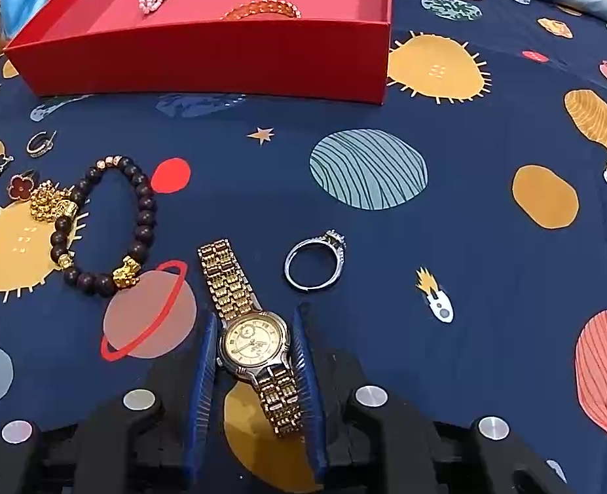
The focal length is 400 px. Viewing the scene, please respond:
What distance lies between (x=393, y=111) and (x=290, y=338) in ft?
0.411

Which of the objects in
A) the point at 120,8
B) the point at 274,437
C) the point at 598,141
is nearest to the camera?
the point at 274,437

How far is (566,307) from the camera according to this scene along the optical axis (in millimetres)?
125

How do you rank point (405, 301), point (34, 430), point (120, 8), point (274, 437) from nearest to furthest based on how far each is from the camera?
point (34, 430) → point (274, 437) → point (405, 301) → point (120, 8)

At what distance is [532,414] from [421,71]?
0.601 feet

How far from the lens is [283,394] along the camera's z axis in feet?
0.366

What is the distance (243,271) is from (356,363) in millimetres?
62

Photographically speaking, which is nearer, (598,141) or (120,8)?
(598,141)

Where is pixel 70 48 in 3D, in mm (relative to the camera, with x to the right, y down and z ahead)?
(-132, -114, 184)

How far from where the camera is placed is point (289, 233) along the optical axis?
15.1 centimetres

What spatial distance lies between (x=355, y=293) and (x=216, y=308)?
0.047m

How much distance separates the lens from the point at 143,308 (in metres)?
0.136

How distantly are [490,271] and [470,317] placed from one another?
21 mm

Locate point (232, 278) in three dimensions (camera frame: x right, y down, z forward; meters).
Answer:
(-0.024, 0.011, 0.138)

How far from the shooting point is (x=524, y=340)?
0.394 ft

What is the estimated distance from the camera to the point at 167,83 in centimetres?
20.3

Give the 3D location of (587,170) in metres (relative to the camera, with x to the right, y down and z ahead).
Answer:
(0.143, -0.035, 0.163)

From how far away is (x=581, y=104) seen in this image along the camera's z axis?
0.195 meters

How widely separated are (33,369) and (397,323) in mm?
130

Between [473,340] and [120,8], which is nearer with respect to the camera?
[473,340]

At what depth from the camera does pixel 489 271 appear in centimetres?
13.6

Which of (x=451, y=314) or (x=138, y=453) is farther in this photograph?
(x=451, y=314)

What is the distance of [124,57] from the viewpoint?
188 mm
